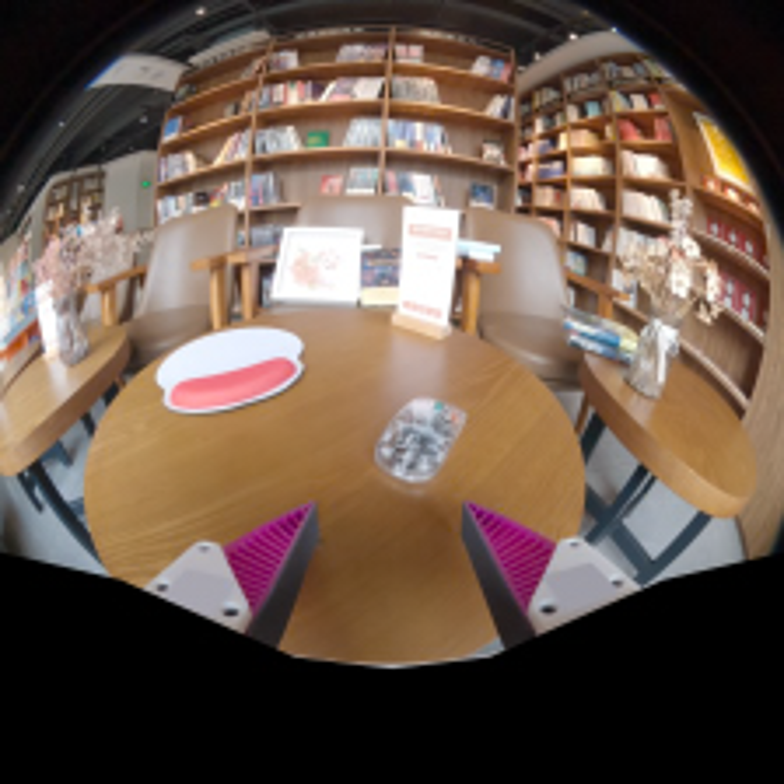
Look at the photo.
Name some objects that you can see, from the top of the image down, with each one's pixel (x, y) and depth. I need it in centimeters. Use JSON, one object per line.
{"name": "book", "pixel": [316, 138], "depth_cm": 153.1}
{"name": "book", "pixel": [362, 180], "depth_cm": 159.0}
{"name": "book", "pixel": [330, 183], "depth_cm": 178.4}
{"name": "book", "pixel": [481, 194], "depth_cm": 174.9}
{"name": "brown leather chair", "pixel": [379, 218], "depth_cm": 102.5}
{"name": "framed picture", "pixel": [316, 264], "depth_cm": 98.2}
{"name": "white sign stand", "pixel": [425, 264], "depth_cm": 48.4}
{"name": "book", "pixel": [379, 267], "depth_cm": 99.2}
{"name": "brown leather chair", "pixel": [519, 306], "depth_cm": 109.7}
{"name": "brown leather chair", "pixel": [173, 309], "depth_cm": 96.5}
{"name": "book", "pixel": [621, 337], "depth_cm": 53.4}
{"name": "book", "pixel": [575, 341], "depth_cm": 54.5}

